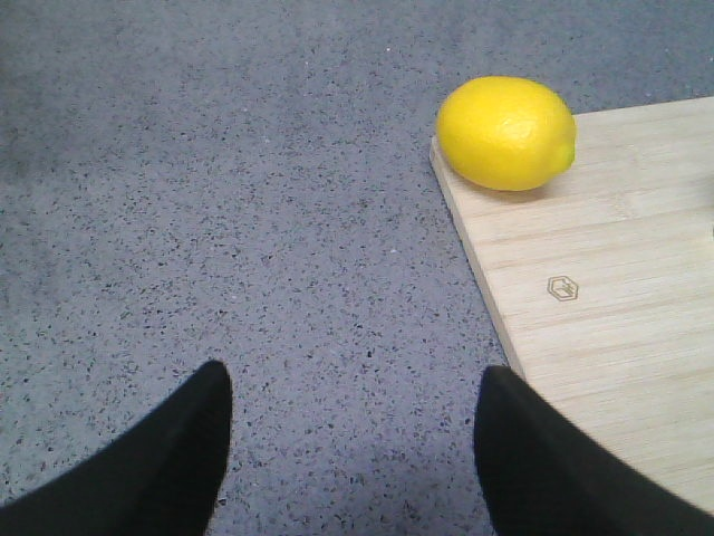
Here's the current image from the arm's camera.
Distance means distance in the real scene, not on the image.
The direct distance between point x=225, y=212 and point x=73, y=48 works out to 24 centimeters.
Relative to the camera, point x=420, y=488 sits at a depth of 27 centimeters.
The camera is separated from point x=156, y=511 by 7 centimeters.
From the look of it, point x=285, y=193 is 38 centimeters from the camera.
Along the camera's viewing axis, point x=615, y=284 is 31 centimeters out.
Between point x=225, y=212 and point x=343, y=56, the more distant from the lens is point x=343, y=56.
